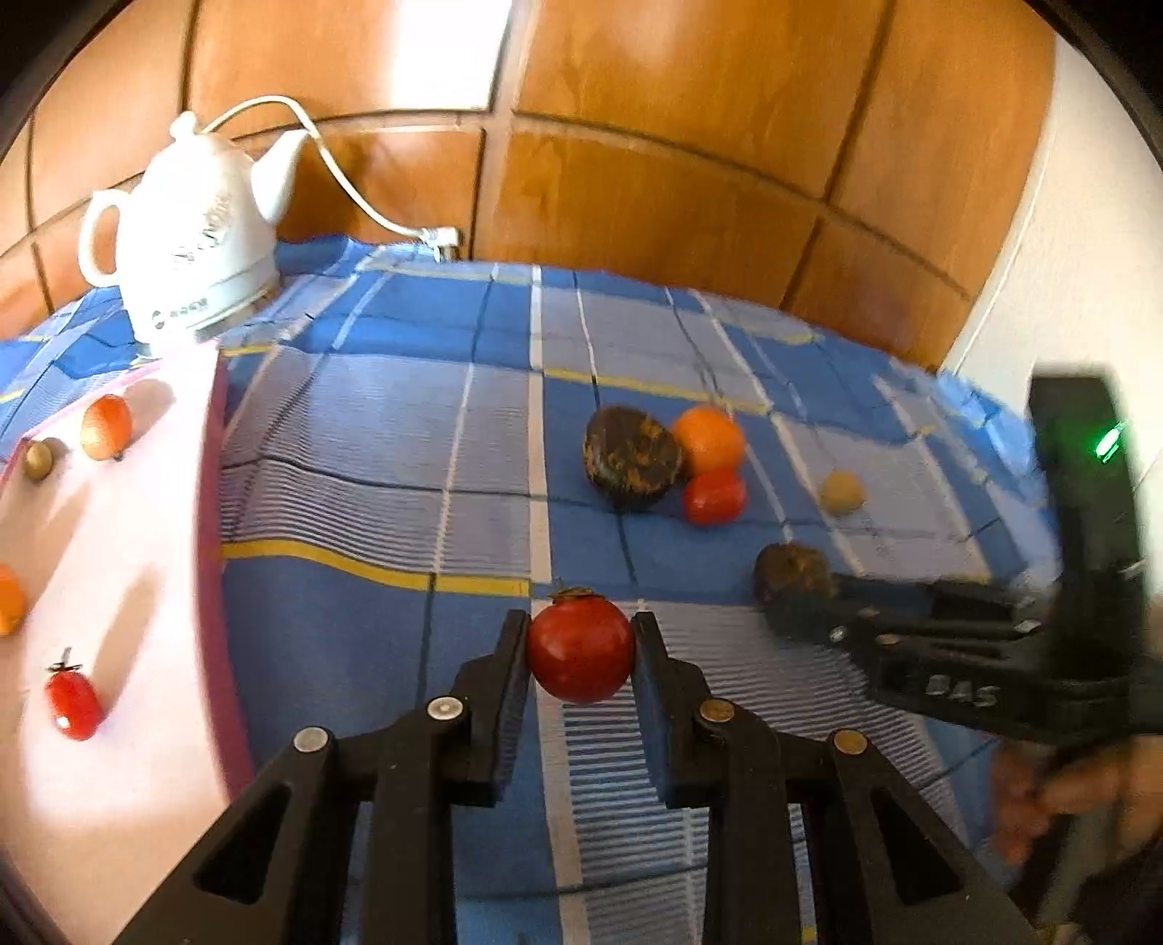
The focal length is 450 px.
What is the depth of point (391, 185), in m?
0.343
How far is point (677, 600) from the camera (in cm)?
17.8
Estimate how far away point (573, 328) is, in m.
0.322
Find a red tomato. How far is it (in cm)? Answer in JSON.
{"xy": [580, 648], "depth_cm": 10.4}
